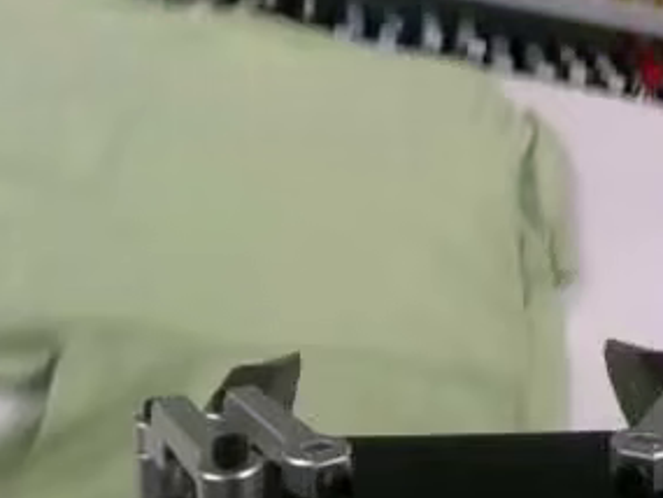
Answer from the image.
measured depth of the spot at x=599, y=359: 34 centimetres
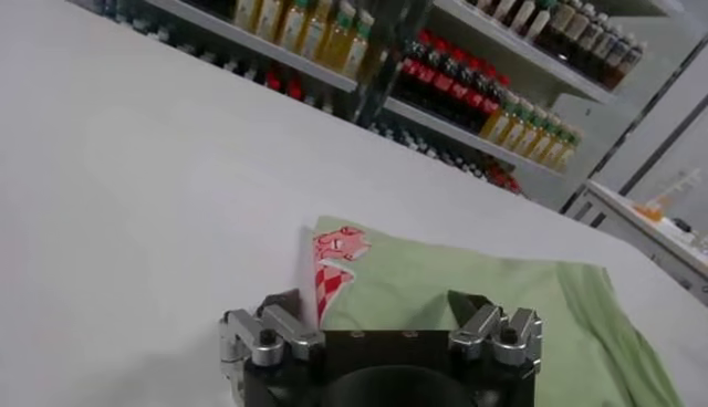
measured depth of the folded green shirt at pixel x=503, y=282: 36 centimetres
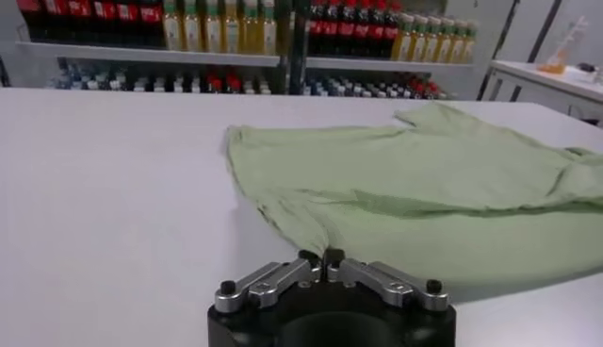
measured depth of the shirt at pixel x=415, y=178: 41 centimetres
